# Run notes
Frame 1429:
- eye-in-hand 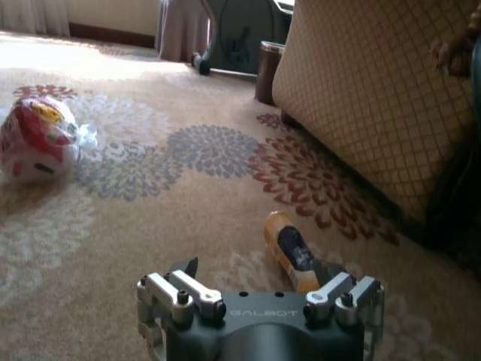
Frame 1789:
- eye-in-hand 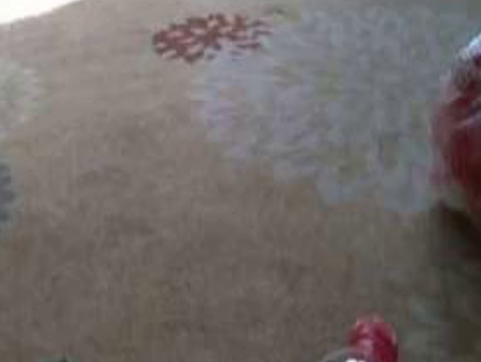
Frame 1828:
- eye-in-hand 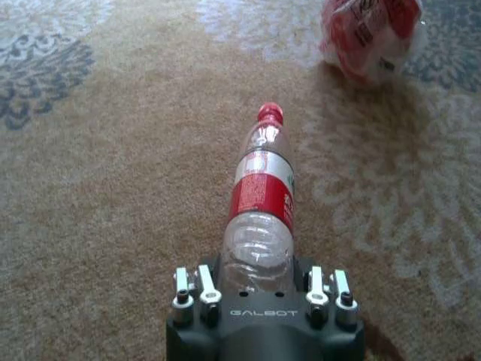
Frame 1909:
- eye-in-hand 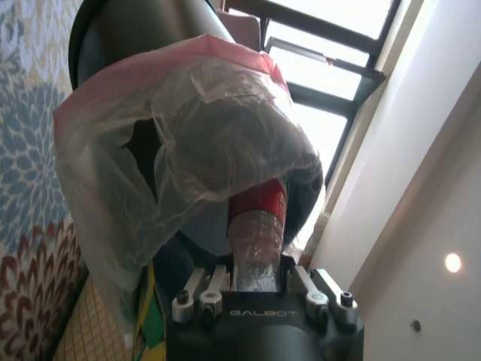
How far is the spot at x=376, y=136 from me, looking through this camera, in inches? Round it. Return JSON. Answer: {"result_in": 104}
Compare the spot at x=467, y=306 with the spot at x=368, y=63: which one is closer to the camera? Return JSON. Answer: {"result": "spot at x=467, y=306"}
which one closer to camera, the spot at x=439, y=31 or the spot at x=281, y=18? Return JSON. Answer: {"result": "spot at x=439, y=31"}
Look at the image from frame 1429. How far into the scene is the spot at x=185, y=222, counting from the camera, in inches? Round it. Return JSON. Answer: {"result_in": 21}
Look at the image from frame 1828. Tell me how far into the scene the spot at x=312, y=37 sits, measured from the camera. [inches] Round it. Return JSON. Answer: {"result_in": 20}
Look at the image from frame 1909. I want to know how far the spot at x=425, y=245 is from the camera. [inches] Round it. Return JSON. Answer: {"result_in": 83}
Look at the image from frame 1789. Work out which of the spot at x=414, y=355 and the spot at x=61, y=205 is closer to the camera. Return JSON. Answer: {"result": "spot at x=414, y=355"}
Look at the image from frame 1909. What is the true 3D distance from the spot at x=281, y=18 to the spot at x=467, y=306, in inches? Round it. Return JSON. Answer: {"result_in": 96}
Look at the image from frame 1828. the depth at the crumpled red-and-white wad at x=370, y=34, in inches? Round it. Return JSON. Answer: {"result_in": 14}
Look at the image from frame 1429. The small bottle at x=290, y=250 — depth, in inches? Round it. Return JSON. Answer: {"result_in": 18}
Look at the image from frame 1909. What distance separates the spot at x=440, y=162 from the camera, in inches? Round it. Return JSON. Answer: {"result_in": 79}
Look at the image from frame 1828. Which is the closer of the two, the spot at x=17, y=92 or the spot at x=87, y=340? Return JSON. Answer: {"result": "spot at x=87, y=340"}
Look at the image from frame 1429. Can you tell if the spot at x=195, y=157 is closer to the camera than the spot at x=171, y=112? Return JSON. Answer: {"result": true}
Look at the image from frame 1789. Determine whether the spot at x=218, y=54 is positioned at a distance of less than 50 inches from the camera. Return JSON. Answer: {"result": true}
